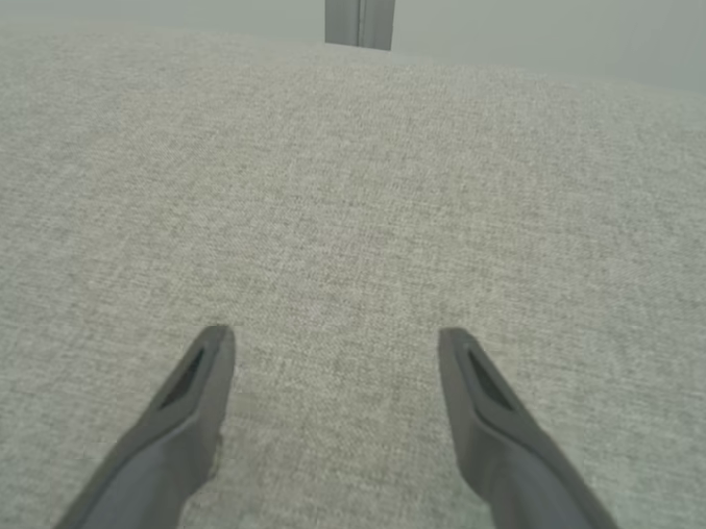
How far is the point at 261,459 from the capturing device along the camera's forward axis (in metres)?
0.101

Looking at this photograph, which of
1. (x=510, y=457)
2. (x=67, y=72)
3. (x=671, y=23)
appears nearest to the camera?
(x=510, y=457)

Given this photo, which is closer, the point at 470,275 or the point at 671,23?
the point at 470,275

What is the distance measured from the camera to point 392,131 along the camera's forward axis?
0.203 metres

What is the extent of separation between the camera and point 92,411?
10.6 centimetres

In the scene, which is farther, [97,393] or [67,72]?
[67,72]

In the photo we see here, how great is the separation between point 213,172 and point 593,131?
15.3cm

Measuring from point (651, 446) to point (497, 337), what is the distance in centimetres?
3.9

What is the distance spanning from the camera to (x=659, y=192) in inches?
7.22

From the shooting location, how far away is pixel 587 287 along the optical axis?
14.4cm

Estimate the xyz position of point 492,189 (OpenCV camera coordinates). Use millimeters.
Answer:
(46, -25, 176)

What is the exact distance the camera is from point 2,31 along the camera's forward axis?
0.930 ft

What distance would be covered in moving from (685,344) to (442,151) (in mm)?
100

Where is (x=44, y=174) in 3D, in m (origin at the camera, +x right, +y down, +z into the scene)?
(-0.105, -0.031, 0.169)

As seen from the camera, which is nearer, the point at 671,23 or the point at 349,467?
the point at 349,467

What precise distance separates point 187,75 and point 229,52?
41 mm

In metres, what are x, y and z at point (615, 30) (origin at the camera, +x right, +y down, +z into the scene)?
(0.258, -0.231, 0.535)

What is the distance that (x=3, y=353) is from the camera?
11.5 cm

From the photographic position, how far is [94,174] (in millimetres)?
170

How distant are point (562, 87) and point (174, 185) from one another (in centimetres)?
19.5

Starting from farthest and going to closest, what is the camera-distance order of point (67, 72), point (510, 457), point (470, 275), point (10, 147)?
point (67, 72) > point (10, 147) > point (470, 275) > point (510, 457)

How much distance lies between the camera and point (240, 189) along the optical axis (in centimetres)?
16.8

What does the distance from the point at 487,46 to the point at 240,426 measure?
556 millimetres
